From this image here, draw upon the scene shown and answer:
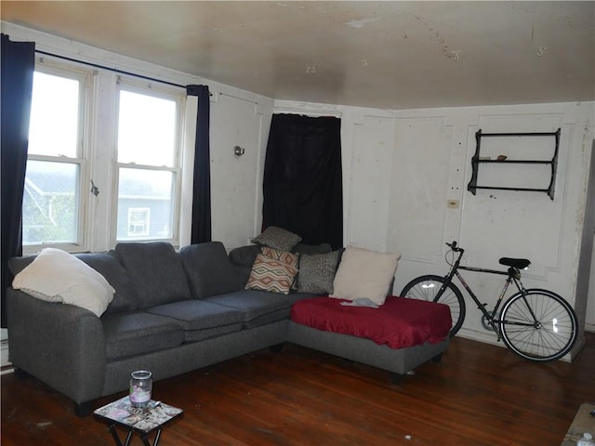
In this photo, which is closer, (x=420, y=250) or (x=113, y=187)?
(x=113, y=187)

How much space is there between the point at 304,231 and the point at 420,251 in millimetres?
1334

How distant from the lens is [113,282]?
366cm

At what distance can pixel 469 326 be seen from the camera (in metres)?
5.37

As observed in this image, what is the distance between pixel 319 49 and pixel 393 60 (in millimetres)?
591

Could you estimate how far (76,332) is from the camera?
2914mm

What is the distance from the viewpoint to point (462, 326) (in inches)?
213

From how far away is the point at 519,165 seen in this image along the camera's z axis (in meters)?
5.11

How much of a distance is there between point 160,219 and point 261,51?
188cm

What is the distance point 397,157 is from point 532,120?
1.46m

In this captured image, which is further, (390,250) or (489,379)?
(390,250)

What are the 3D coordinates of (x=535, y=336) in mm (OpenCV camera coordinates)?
(2350, 1122, 4977)

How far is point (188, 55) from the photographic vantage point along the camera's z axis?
406 centimetres

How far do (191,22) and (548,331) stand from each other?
13.9ft

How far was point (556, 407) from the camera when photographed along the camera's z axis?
363 cm

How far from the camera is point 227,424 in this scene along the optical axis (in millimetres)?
3062

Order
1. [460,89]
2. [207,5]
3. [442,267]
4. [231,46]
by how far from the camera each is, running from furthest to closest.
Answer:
[442,267]
[460,89]
[231,46]
[207,5]

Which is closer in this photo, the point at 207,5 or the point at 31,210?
the point at 207,5

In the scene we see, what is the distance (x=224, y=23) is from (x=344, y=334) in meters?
2.49

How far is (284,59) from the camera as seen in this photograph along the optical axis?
4012 mm

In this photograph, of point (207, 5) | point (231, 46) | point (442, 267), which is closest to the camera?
point (207, 5)

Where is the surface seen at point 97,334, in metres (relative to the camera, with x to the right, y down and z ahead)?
(-1.18, 0.65, 2.97)

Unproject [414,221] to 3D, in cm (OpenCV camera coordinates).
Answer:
(133, -2, 576)
